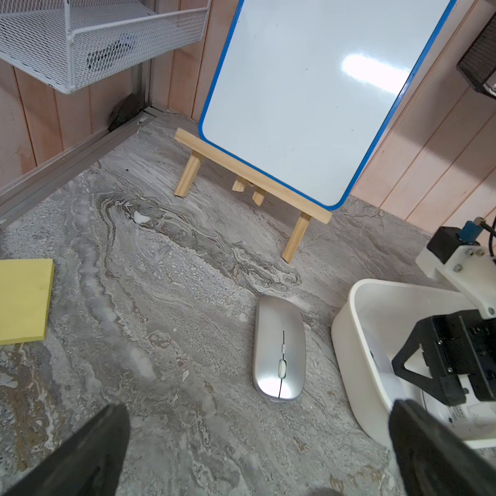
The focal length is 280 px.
**Report the distance the silver-grey mouse located at (279, 348) lies ahead of the fingertips along the gripper's heading.**
146 millimetres

**By how much, and which way, is the silver-grey mouse located at (279, 348) off to the side of the gripper?**
right: 20 millimetres

